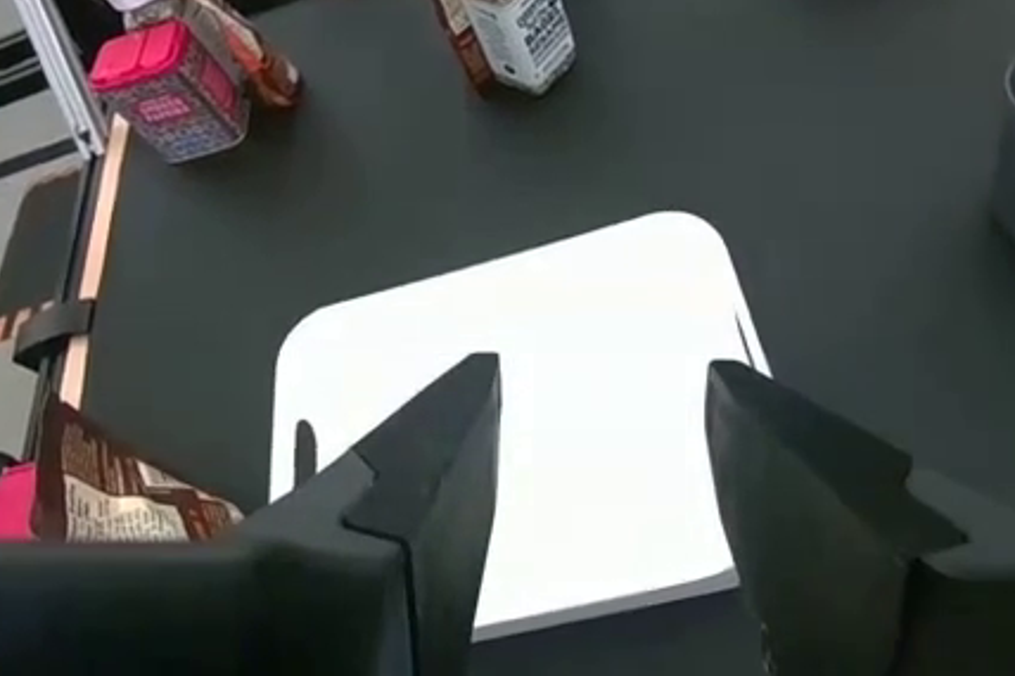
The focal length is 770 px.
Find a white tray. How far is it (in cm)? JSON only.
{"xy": [534, 392], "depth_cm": 30.0}
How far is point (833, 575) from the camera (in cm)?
7.1
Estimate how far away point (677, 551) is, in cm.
26.0
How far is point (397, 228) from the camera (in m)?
0.462
